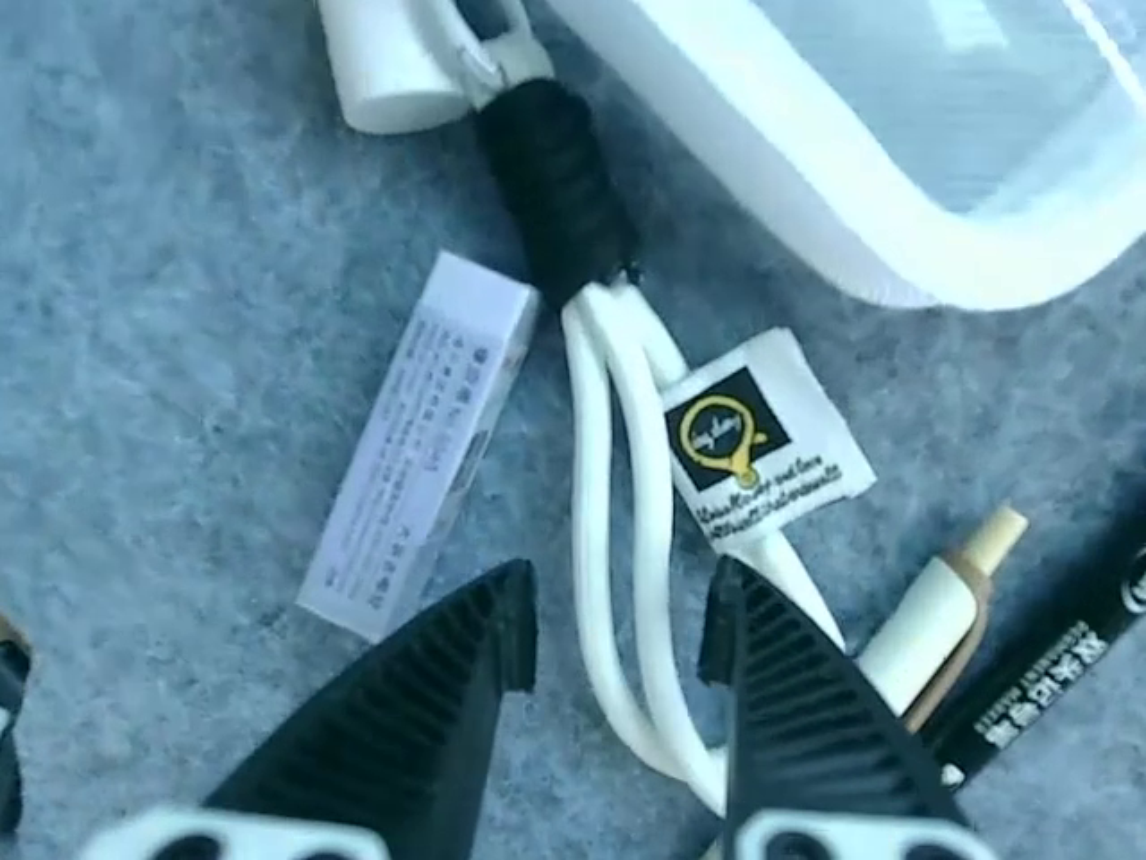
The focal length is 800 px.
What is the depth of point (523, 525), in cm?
13.9
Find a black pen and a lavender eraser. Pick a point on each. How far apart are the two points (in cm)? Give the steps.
Black pen: at (1057, 665), depth ~ 13.0 cm
Lavender eraser: at (421, 450), depth ~ 12.3 cm
Difference across the image ~ 10.7 cm
Depth difference = 13.0 - 12.3 = 0.7 cm
Straight-line distance = sqrt(difference across the image**2 + depth difference**2) = sqrt(10.7**2 + 0.7**2) = 10.7 cm
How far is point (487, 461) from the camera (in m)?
0.138
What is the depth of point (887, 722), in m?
0.092
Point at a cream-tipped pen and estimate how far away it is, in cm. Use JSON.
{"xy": [932, 601], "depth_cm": 13.0}
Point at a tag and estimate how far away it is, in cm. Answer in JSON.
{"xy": [761, 439], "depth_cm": 12.7}
